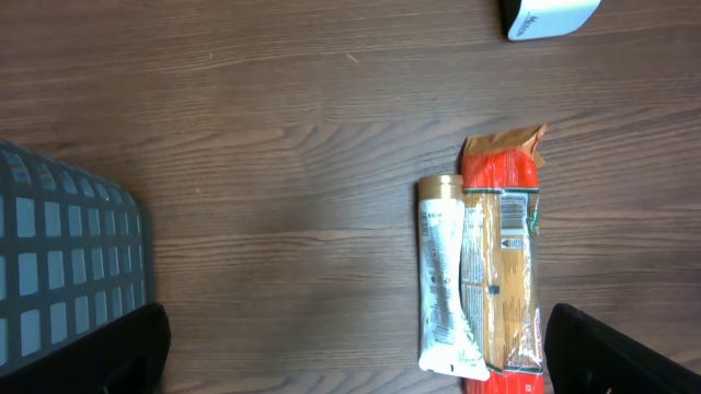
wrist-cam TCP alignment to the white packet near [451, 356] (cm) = 10.2 right; 23.1 down
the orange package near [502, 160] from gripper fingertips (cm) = 32.4
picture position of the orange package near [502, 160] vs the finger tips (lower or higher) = higher
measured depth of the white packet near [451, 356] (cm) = 36.0
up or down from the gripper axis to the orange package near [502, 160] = down
